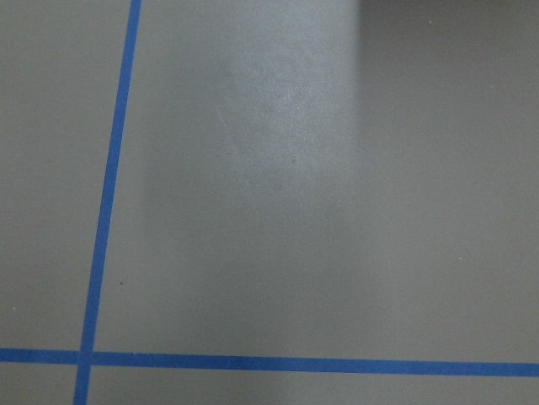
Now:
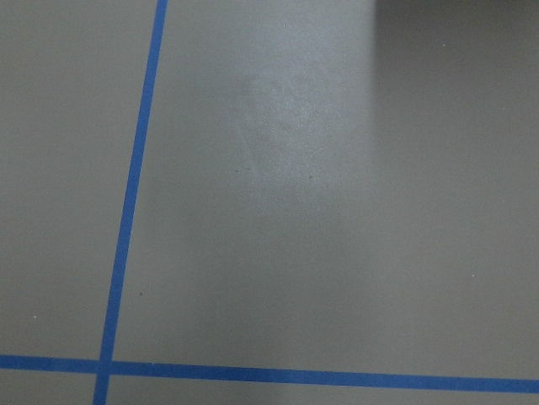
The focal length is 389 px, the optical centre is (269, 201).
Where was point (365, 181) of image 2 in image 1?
[350, 164]
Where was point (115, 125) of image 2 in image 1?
[92, 111]
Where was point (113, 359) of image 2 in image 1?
[94, 349]
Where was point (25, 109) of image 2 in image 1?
out of view
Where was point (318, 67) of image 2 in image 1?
[301, 47]
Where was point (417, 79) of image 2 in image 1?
[403, 58]
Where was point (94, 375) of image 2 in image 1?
[75, 366]
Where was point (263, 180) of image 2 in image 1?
[245, 165]
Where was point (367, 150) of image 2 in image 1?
[352, 132]
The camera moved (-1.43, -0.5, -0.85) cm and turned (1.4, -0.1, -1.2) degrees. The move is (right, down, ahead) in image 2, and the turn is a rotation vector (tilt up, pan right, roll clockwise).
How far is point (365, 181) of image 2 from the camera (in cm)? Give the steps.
Match in image 1: (350, 164)
Lens distortion: small
With the camera's turn undone = (350, 164) rotated by (-1.4, 0.1, 1.2) degrees = (351, 175)
Disparity in x = 351 - 365 = -14 px
Pixels from centre = 351 - 269 = 82 px
Depth = (focal length · move right - pixels from centre · move ahead) / disparity = (389 · (-1.43) - 82 · (-0.85)) / (-14) = (-556.27 - (-69.7)) / (-14) = -486.57 / (-14) = 34.8 cm
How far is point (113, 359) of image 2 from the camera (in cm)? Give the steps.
Match in image 1: (94, 349)
Lens distortion: small
With the camera's turn undone = (94, 349) rotated by (-1.4, 0.1, 1.2) degrees = (90, 356)
Disparity in x = 90 - 113 = -23 px
Pixels from centre = 90 - 269 = -179 px
Depth = (focal length · move right - pixels from centre · move ahead) / disparity = (389 · (-1.43) - (-179) · (-0.85)) / (-23) = (-556.27 - 152.15) / (-23) = -708.42 / (-23) = 30.8 cm
